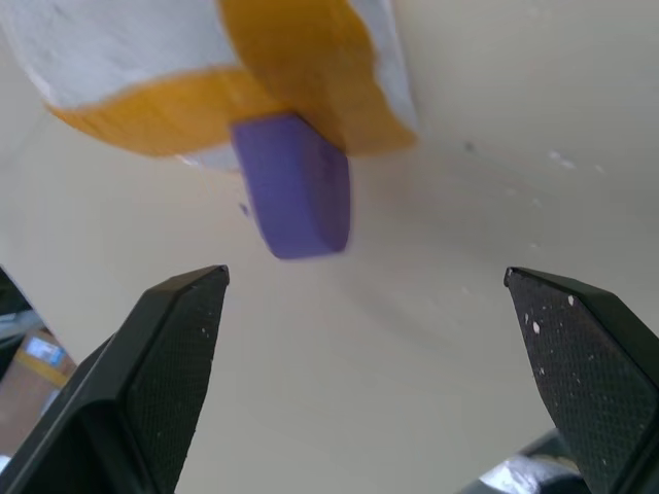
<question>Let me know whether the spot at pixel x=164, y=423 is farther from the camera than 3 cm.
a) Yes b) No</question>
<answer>a) Yes</answer>
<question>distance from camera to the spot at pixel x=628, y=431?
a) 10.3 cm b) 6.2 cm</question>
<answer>b) 6.2 cm</answer>
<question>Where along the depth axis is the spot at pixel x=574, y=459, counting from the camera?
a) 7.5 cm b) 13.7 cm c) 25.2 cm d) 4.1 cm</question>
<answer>a) 7.5 cm</answer>
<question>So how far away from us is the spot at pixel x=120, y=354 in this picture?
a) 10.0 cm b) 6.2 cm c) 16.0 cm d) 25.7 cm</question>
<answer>b) 6.2 cm</answer>
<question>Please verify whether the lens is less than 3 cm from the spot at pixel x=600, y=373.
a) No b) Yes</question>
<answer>a) No</answer>
